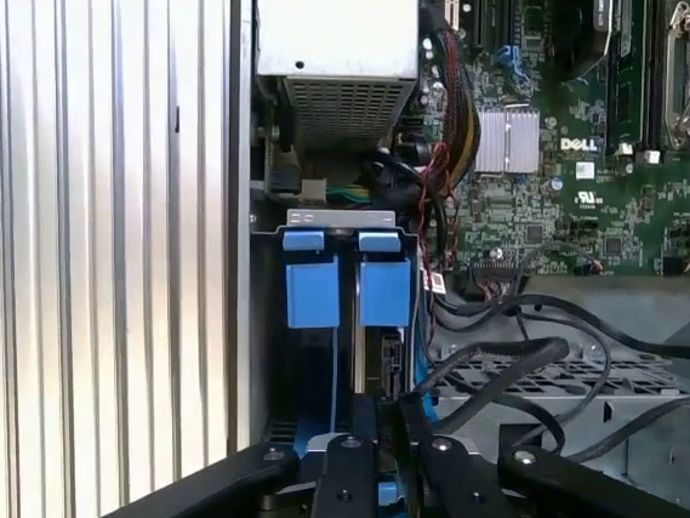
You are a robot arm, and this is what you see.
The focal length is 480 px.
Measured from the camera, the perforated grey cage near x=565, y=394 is 26 cm away.
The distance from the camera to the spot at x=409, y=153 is 32 cm.
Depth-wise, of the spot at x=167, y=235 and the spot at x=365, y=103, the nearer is the spot at x=365, y=103.
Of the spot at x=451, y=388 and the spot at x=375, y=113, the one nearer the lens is the spot at x=375, y=113.
